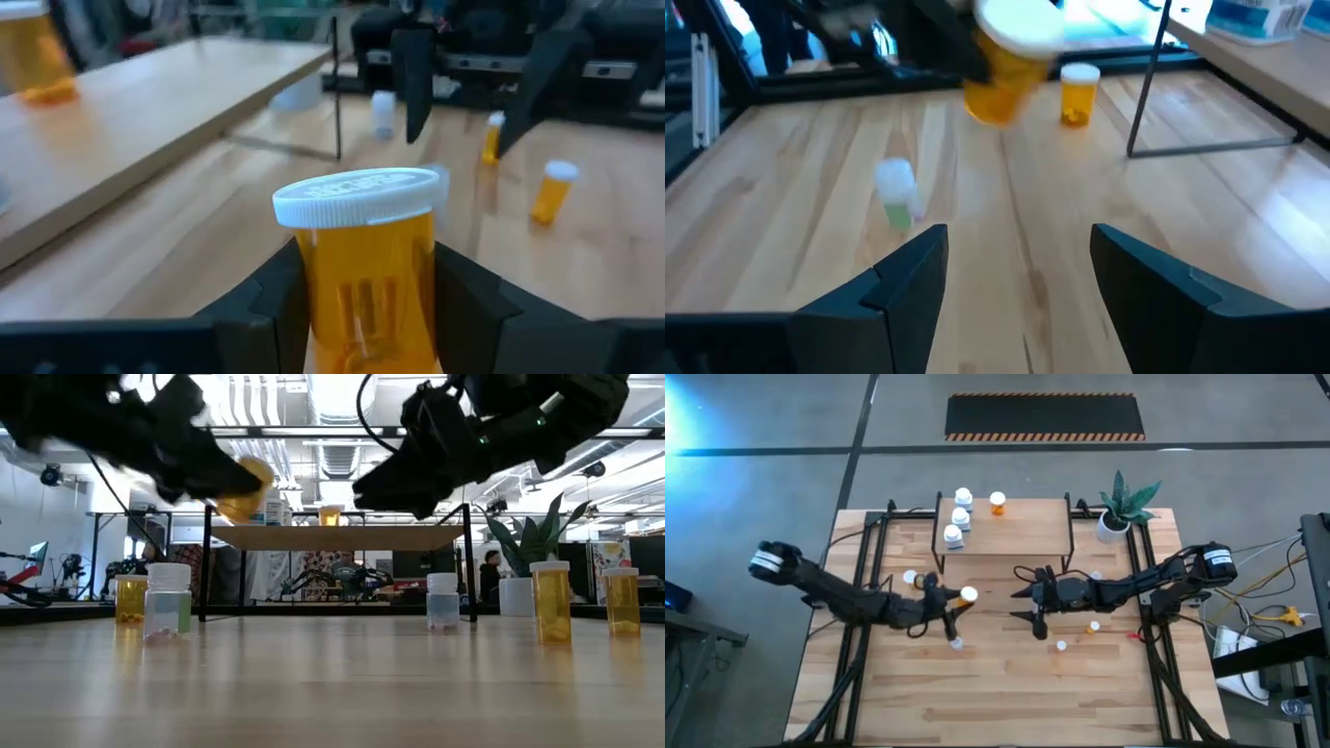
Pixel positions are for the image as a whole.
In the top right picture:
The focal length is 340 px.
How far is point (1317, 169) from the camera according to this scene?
339 mm

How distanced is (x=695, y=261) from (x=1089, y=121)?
1.406ft

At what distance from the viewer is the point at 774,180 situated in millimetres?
369

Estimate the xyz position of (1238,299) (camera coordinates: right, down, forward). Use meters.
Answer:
(0.044, 0.021, 0.061)

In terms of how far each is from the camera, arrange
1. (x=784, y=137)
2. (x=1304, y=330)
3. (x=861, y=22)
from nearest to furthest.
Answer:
(x=1304, y=330) → (x=861, y=22) → (x=784, y=137)

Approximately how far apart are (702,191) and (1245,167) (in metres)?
0.576

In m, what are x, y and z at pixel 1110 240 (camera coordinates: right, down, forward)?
(0.031, 0.015, 0.092)

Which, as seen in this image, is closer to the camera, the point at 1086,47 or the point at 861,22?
the point at 861,22

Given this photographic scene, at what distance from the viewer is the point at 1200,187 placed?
32.8cm

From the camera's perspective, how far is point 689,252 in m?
0.294

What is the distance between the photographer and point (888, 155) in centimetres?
39.6

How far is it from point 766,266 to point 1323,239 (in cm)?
46.0

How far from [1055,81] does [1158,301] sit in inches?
19.66

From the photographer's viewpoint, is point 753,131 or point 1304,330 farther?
point 753,131

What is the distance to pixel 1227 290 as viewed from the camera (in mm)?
64

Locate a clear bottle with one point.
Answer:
(895, 192)

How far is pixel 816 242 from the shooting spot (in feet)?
0.974

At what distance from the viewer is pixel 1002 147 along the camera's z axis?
0.396 metres
